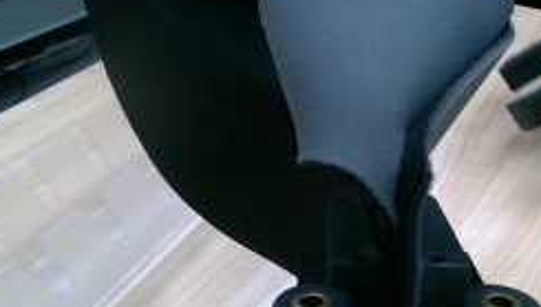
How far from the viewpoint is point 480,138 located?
35.4 centimetres

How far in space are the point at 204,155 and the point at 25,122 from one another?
0.37 metres

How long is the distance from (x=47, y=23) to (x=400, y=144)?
6.269 ft

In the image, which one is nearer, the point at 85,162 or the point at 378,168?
the point at 378,168

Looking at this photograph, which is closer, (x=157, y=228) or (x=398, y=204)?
(x=398, y=204)

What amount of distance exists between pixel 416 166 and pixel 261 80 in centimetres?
6.2

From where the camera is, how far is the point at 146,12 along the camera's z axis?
0.428ft

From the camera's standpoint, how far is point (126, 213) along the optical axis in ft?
0.94

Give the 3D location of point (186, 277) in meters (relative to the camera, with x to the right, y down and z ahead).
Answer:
(-0.051, 0.077, 0.299)

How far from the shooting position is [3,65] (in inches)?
68.88

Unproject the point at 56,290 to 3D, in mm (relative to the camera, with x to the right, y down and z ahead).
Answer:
(-113, 73, 265)

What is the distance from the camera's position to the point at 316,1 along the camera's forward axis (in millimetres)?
83

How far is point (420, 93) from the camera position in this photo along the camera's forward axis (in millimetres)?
78

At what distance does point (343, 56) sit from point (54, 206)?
29.0cm

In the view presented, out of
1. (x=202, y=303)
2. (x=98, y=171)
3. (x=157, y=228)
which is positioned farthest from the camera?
(x=98, y=171)

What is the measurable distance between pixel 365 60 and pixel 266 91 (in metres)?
0.05

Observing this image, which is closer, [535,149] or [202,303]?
[202,303]

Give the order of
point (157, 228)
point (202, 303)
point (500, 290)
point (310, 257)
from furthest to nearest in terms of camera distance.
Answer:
1. point (157, 228)
2. point (202, 303)
3. point (310, 257)
4. point (500, 290)

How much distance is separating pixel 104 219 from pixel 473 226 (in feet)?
0.72

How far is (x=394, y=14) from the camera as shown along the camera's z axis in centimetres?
8.0

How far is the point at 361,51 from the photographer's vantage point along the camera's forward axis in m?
0.08

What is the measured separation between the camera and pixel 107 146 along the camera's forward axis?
34.2 centimetres

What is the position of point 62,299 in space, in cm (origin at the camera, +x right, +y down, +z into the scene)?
(-11.2, 8.0, 27.0)
